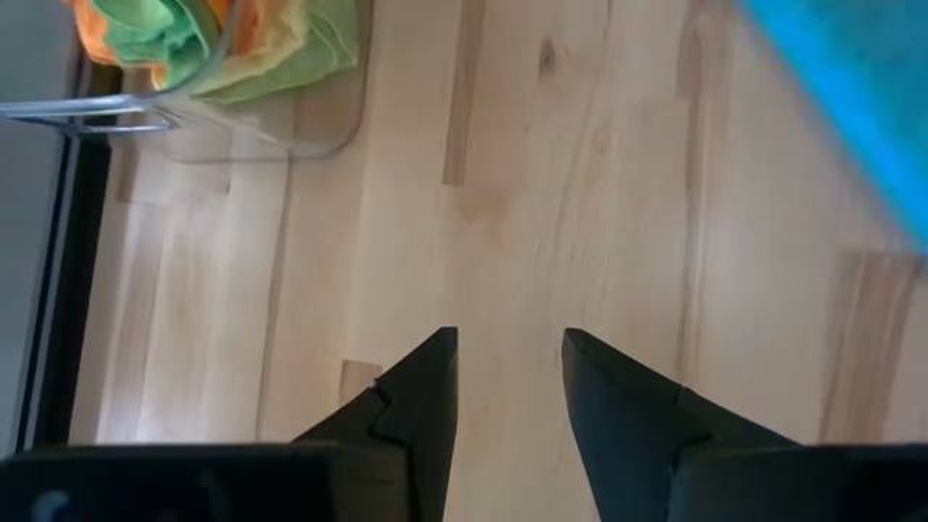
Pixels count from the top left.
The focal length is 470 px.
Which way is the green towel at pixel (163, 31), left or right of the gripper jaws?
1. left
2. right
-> 1
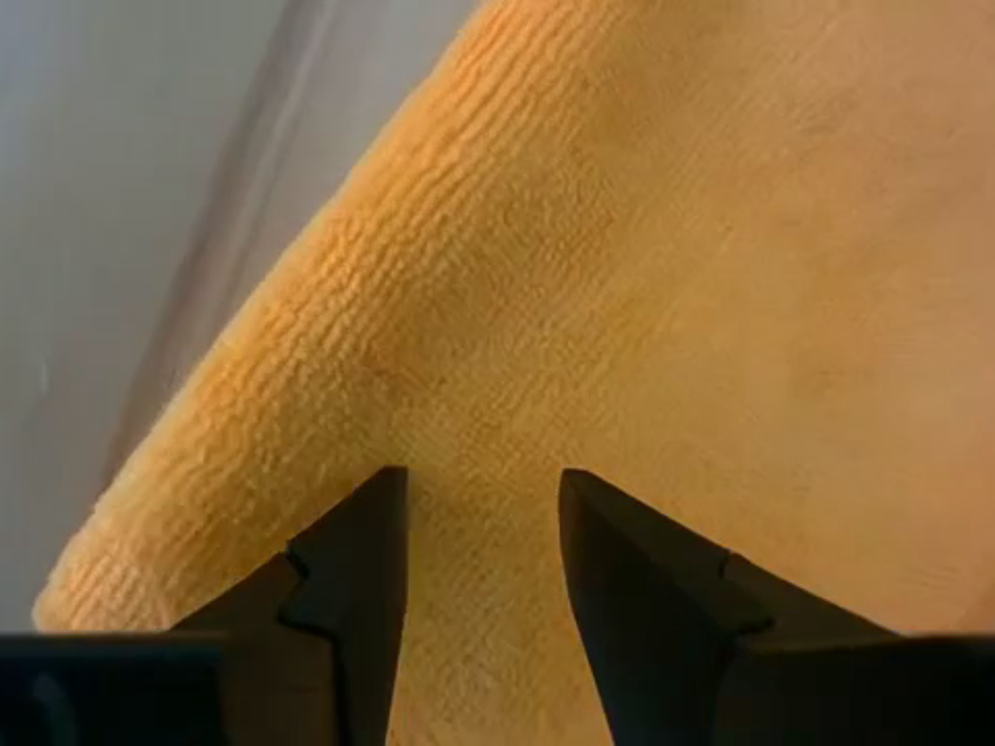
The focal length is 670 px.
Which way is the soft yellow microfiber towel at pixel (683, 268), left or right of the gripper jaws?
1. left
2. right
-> 2
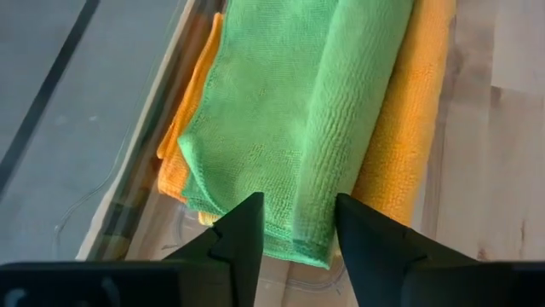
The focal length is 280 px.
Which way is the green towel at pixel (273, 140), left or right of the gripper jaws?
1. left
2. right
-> 1
